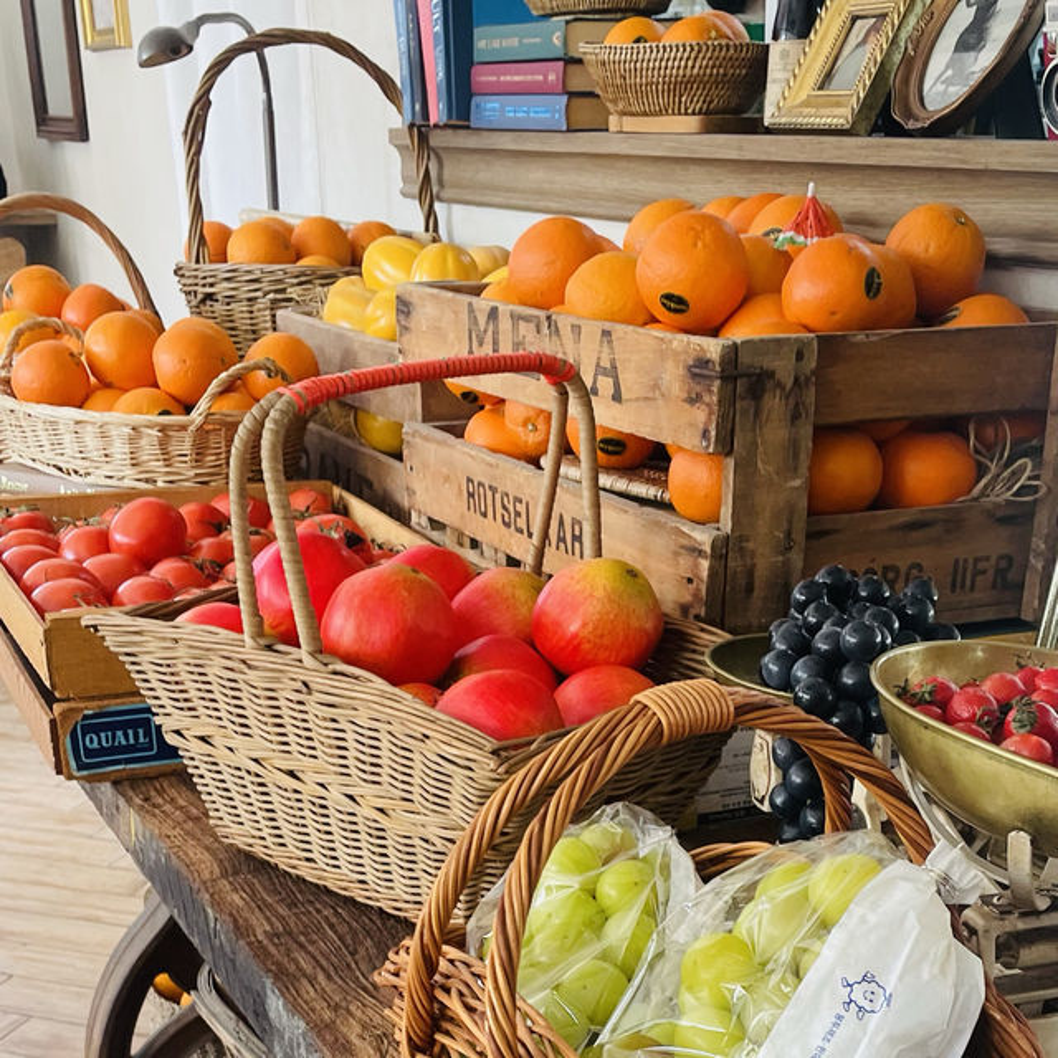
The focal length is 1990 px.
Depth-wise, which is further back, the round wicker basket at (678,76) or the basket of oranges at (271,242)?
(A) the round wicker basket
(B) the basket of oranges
(B) the basket of oranges
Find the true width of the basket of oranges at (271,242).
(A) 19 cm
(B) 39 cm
(B) 39 cm
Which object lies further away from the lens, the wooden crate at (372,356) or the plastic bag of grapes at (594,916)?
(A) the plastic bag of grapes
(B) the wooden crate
(B) the wooden crate
